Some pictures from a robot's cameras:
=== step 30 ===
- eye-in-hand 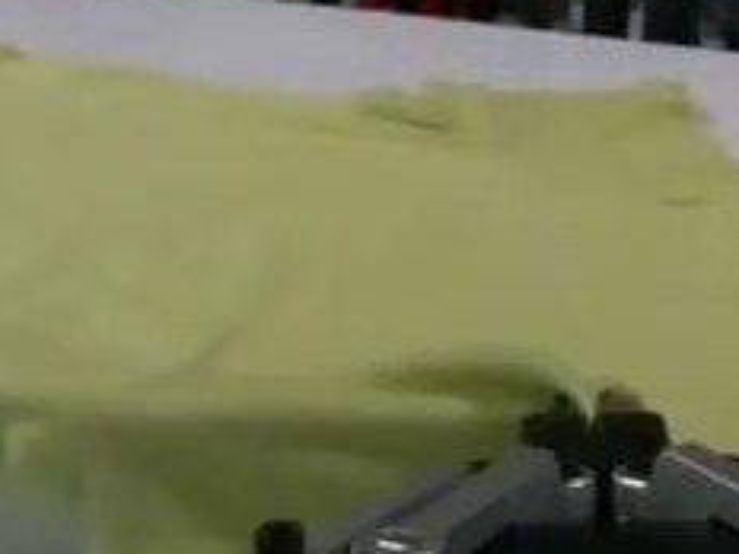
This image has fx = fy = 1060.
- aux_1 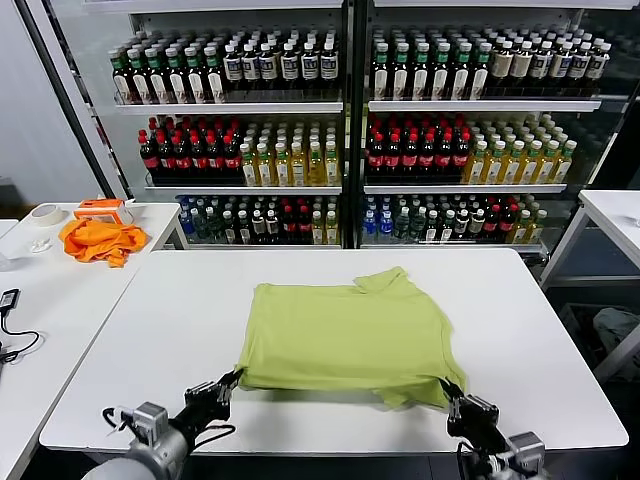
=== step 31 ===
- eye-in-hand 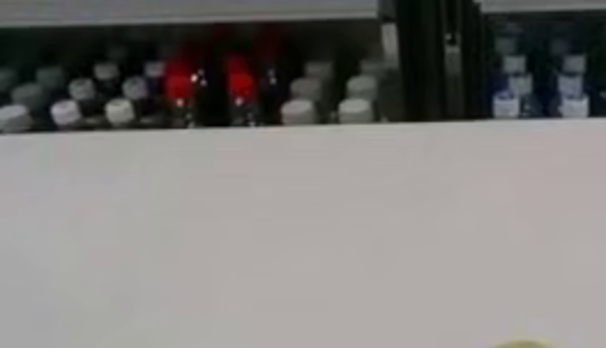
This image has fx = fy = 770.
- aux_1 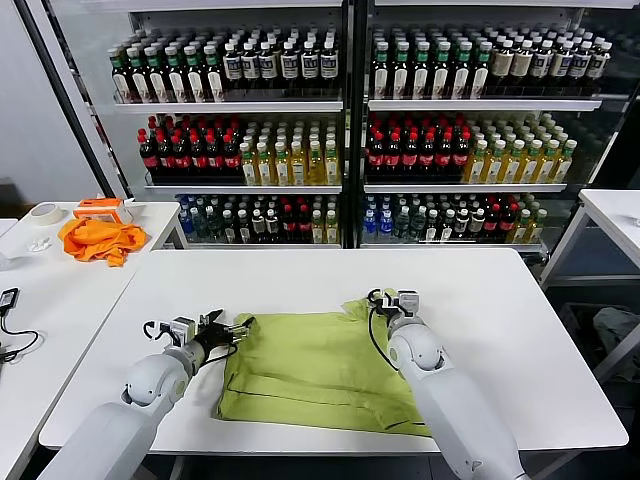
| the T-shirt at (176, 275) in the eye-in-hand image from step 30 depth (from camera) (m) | 0.452 |
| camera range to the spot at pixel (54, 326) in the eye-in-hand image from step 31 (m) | 0.282 |
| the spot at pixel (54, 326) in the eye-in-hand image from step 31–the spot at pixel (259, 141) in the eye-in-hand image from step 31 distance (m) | 0.131 |
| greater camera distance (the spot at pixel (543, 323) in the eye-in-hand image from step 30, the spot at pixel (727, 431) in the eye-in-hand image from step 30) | spot at pixel (543, 323) in the eye-in-hand image from step 30 |
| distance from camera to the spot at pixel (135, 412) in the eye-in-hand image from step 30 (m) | 0.305 |
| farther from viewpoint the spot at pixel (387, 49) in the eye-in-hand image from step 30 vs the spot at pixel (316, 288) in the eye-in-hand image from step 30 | spot at pixel (387, 49) in the eye-in-hand image from step 30 |
